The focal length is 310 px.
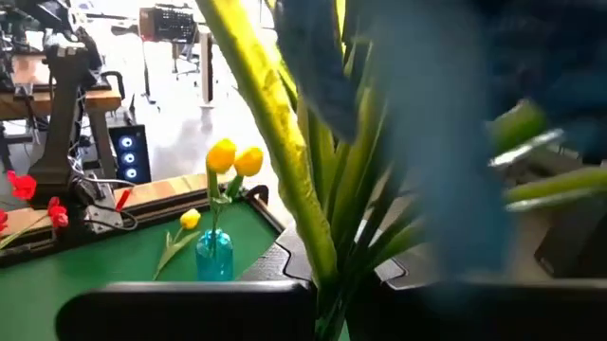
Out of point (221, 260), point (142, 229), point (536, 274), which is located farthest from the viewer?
point (536, 274)

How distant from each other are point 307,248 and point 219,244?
0.481 meters

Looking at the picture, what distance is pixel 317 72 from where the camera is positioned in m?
0.071

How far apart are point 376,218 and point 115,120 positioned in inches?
93.11

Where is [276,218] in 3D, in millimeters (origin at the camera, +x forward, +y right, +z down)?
(724, -59, 120)

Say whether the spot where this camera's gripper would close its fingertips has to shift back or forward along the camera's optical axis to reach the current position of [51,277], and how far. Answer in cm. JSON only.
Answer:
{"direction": "forward", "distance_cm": 42.0}

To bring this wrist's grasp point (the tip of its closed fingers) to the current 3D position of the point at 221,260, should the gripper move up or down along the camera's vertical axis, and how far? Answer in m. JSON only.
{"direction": "down", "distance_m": 0.140}

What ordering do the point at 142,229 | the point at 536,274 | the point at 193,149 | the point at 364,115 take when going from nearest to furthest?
the point at 364,115 → the point at 142,229 → the point at 536,274 → the point at 193,149

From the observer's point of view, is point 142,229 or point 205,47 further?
point 205,47

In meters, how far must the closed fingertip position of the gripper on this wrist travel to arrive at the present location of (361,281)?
0.038

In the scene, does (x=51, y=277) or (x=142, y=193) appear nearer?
(x=51, y=277)

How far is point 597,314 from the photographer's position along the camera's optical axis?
0.035 m

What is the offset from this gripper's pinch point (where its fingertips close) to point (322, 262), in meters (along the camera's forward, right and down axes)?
(-0.038, -0.006, 0.004)

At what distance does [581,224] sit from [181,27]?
4047mm

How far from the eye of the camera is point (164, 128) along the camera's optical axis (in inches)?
126.03

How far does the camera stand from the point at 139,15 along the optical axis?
11.089 feet

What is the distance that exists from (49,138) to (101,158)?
113.3 centimetres

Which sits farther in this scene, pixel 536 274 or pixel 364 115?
pixel 536 274

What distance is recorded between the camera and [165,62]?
3.928 meters

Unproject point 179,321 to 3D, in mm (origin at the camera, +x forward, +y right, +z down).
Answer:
(34, -13, 17)

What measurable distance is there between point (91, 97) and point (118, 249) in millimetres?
1096

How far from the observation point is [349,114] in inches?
2.91

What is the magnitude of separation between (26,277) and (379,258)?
69.7 centimetres

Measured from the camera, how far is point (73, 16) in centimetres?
55.2

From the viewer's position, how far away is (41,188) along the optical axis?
533mm

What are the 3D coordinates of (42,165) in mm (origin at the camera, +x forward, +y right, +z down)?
(542, -463, -3)

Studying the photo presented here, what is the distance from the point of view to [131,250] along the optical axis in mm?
600
